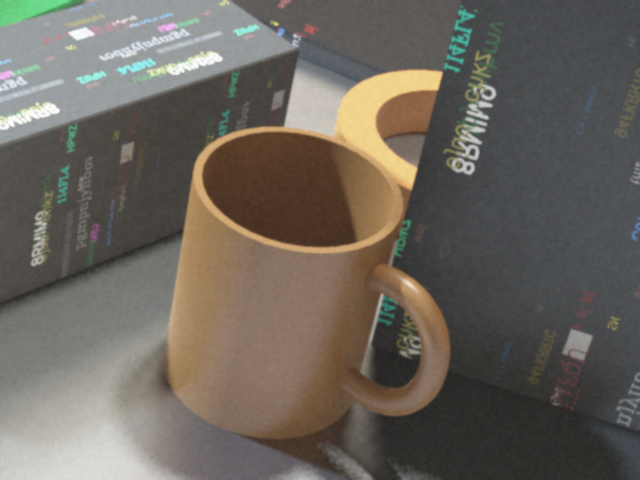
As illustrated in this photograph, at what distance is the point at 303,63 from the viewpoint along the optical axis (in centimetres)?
79.1

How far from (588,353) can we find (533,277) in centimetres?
3.9

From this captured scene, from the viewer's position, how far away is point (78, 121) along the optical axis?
0.578 m

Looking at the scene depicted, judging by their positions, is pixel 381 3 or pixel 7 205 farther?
pixel 381 3

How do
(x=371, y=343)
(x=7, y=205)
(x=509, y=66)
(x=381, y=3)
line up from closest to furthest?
(x=509, y=66) < (x=7, y=205) < (x=371, y=343) < (x=381, y=3)

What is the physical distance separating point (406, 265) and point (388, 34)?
0.242 metres

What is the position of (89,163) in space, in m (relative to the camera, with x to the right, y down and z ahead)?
(-0.088, -0.029, 0.596)

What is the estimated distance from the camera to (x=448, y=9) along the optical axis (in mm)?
844

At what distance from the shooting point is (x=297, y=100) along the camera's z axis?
0.762m

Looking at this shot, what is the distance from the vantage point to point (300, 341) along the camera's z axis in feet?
1.787

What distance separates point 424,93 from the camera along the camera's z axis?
2.447 ft

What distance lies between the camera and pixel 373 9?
0.828 meters

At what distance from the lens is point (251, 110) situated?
2.131 feet

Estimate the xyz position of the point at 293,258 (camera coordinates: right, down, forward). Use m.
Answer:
(-0.009, 0.006, 0.522)

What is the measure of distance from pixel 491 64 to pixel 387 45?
0.263 meters

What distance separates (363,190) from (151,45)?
116 mm

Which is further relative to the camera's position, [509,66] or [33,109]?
[33,109]

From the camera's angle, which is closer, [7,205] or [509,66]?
[509,66]

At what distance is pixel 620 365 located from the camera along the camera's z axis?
0.596m

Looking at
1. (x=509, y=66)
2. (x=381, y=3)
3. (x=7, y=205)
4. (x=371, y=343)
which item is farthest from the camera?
(x=381, y=3)

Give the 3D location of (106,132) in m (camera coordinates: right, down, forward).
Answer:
(-0.081, -0.041, 0.593)

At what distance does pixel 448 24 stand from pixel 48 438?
0.372 metres

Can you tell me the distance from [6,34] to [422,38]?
26.5cm
